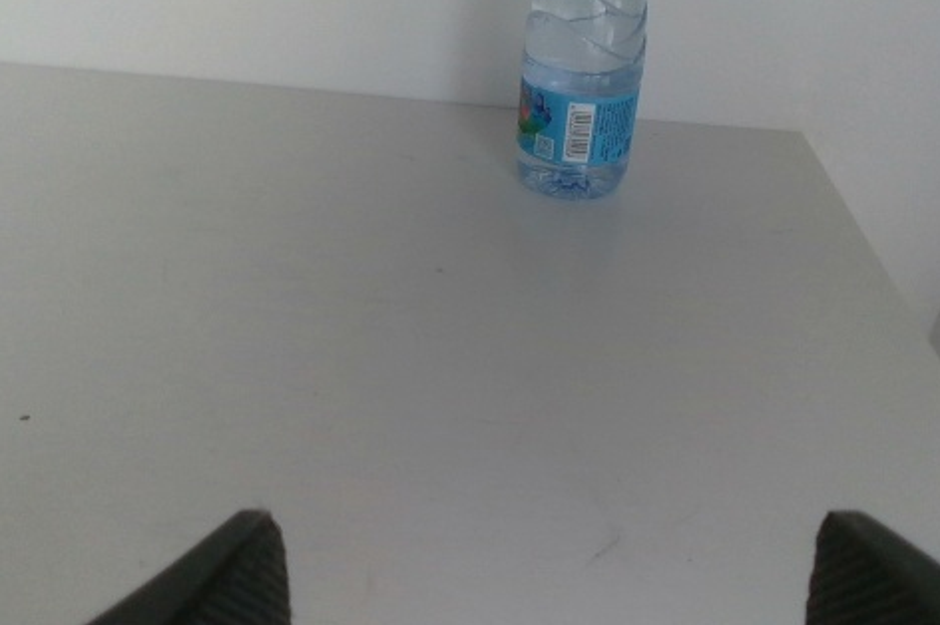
Question: Should the TCP slide left or right to align with the bottle?
Answer: Right.

Question: How much up-down offset separates the bottle from the TCP's approach line in the tool frame in meters? No need to be exact.
Answer: Up: 0.06 m.

Question: Give the depth of the bottle relative to the camera. I need it in meters. No need to be exact.
Answer: 0.47 m.

